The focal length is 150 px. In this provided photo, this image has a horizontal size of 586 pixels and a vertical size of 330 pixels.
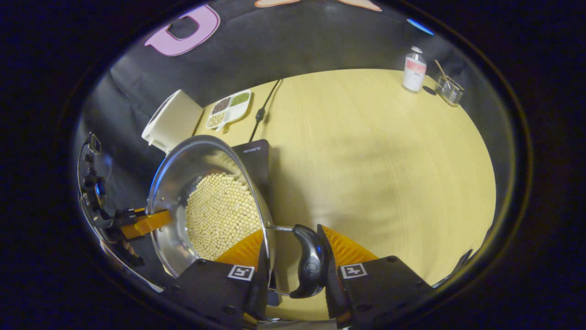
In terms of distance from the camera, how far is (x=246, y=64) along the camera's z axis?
1.113 feet

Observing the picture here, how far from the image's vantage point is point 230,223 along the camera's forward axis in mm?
181

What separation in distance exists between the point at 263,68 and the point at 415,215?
58.6 cm

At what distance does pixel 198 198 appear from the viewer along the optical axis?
217mm

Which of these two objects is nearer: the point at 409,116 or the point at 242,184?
the point at 242,184

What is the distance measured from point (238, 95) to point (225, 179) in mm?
370

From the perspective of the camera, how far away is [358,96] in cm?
31.3

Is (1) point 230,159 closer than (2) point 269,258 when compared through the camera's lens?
No

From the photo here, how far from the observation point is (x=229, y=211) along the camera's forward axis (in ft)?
0.623

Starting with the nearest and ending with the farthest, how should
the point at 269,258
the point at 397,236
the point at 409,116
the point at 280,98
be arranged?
the point at 269,258
the point at 397,236
the point at 409,116
the point at 280,98

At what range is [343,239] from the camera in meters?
0.104

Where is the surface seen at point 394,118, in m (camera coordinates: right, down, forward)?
(0.231, -0.129, 0.260)

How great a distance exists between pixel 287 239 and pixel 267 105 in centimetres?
37.5

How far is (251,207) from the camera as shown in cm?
17.9

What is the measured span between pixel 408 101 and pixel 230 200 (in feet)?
1.592

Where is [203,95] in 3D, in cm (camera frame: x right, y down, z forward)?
(-32.4, -29.8, 39.1)

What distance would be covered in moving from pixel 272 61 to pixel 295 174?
1.357ft

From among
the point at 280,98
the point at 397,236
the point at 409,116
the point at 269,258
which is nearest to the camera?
the point at 269,258

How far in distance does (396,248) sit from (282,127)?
0.358 meters

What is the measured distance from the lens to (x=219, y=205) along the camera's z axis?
0.655 feet

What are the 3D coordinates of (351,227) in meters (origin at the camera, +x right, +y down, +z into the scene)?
(0.091, 0.103, 0.201)

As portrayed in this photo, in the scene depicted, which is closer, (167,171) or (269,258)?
(269,258)

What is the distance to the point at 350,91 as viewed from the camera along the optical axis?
1.072 ft
